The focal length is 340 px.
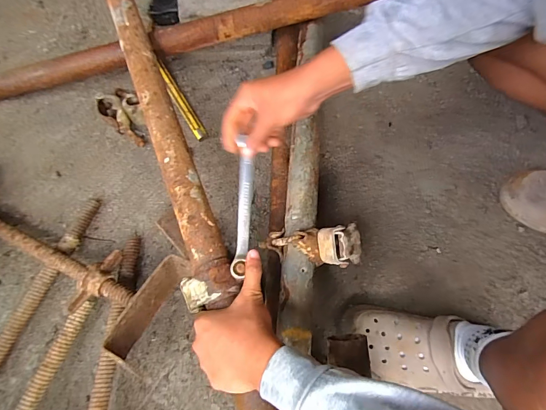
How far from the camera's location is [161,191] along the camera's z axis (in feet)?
2.10

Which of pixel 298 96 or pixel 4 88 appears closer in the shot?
pixel 298 96

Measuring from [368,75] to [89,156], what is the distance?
0.55 meters

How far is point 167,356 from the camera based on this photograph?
0.54 m

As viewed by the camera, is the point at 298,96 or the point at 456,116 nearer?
the point at 298,96

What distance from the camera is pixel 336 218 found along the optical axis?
62.7 cm

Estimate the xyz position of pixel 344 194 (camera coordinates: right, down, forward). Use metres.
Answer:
(0.135, -0.021, 0.646)

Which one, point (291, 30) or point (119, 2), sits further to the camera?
point (291, 30)

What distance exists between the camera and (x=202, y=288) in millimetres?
407

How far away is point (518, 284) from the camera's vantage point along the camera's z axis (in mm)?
597

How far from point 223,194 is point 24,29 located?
2.047ft

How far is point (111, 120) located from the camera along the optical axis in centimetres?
65.2

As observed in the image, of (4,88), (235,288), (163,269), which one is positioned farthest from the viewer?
(4,88)

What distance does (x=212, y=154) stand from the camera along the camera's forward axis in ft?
2.20

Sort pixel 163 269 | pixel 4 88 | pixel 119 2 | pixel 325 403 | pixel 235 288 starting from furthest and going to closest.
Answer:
pixel 4 88
pixel 119 2
pixel 163 269
pixel 235 288
pixel 325 403

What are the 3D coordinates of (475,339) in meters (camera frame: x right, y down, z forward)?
(0.251, 0.168, 0.427)

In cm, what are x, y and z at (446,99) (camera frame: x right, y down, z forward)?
(35.5, -21.7, 71.2)

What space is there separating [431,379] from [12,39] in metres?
1.07

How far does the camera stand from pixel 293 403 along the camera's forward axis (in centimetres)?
29.4

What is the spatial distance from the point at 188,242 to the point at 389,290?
36.1 centimetres

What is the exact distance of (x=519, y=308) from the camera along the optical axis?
0.58m

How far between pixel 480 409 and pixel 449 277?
201mm

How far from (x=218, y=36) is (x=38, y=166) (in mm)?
435
